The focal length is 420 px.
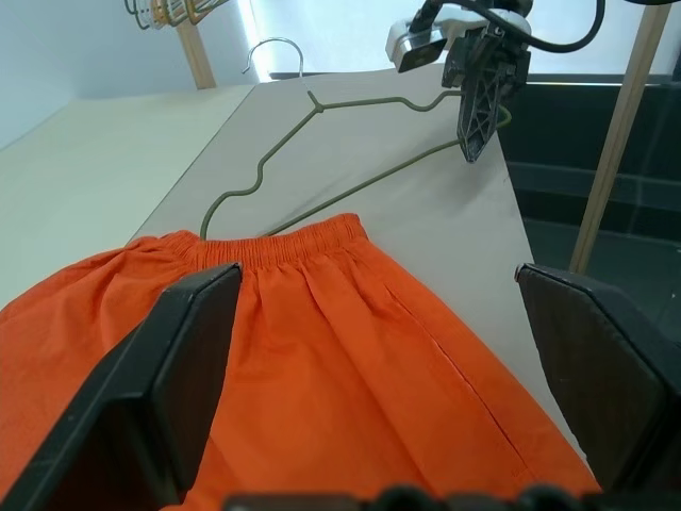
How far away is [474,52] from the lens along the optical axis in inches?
13.53

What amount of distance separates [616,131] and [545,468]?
0.745 metres

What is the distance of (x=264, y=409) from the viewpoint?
0.811 feet

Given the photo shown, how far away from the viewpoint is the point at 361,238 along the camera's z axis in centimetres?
35.0

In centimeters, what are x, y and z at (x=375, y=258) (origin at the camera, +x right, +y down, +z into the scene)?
(2.6, 0.1, 32.6)

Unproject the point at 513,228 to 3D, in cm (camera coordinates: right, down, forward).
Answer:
(14.4, -2.4, 35.1)

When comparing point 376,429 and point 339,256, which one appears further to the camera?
point 339,256

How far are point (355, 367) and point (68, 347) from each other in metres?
0.228

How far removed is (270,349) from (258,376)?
0.021 meters

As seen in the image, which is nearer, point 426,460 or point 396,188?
point 426,460

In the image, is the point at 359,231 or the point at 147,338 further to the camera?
the point at 359,231

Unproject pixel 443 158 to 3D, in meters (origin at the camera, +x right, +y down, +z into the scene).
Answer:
(0.109, -0.105, 0.451)

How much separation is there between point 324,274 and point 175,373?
25.7 cm

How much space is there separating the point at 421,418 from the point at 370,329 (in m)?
0.065

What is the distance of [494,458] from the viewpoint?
20.6 centimetres

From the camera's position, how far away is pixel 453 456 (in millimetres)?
210

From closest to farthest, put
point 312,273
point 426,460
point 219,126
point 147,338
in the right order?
1. point 147,338
2. point 426,460
3. point 312,273
4. point 219,126

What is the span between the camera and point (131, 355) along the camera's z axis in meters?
0.064

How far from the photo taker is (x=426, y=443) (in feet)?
0.710

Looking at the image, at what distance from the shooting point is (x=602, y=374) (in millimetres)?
71

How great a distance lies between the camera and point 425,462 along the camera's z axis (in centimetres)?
21.0

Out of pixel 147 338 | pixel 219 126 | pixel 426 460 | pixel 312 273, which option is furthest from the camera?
pixel 219 126

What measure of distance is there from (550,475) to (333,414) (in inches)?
4.36
